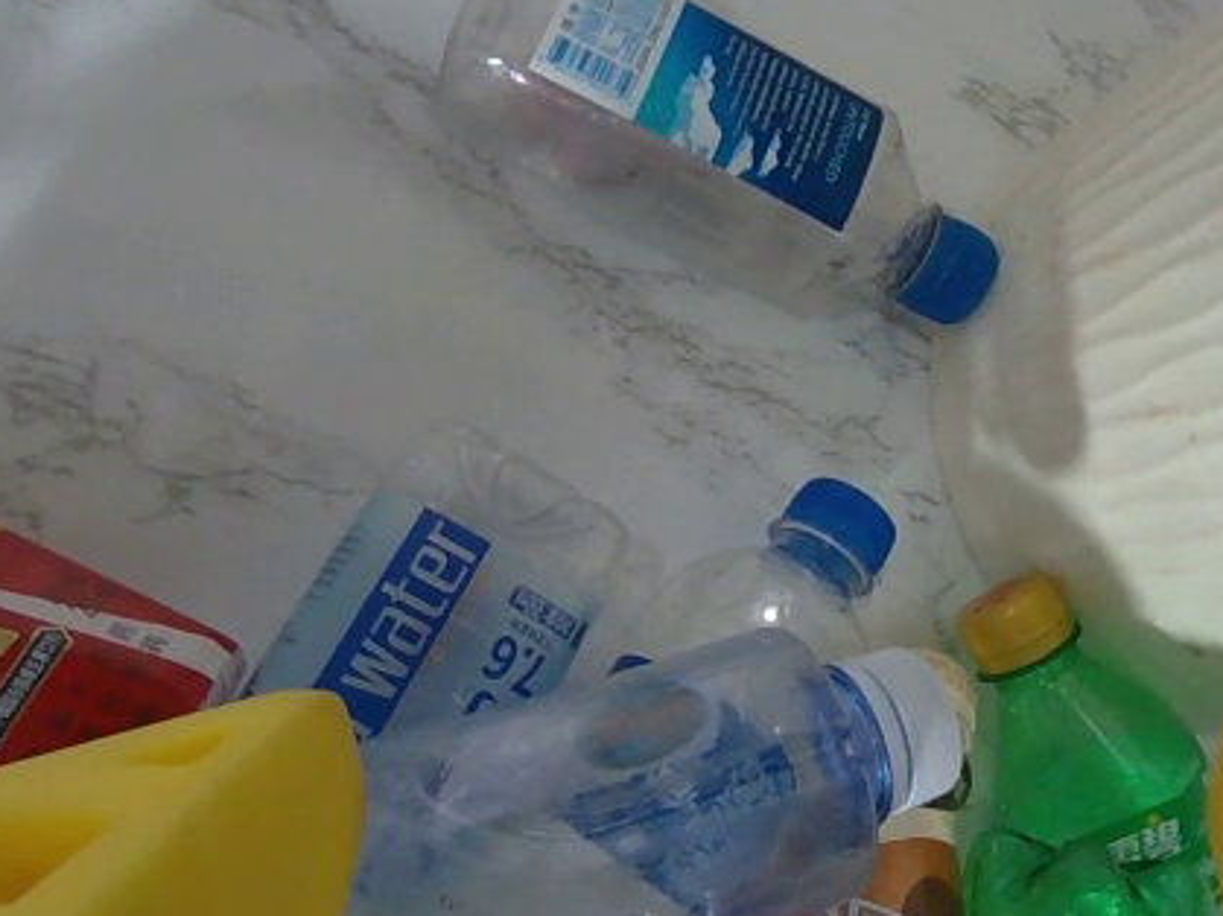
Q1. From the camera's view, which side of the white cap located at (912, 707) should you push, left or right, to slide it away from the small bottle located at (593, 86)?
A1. Left

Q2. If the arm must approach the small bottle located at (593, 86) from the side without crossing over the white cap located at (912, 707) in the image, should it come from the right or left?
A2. Left

